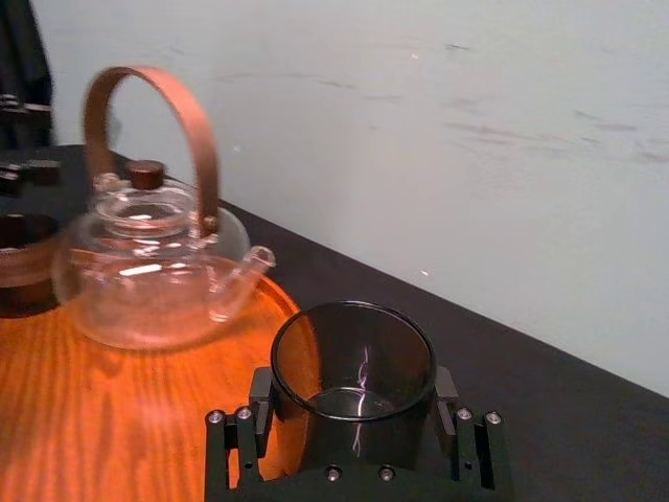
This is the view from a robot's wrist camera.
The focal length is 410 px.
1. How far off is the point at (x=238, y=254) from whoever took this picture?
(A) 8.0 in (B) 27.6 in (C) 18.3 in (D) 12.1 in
(D) 12.1 in
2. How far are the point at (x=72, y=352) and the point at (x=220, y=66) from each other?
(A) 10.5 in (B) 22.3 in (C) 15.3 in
(C) 15.3 in
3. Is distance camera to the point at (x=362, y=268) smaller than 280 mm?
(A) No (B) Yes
(A) No
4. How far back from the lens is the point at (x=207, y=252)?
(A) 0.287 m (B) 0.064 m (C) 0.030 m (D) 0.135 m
(A) 0.287 m
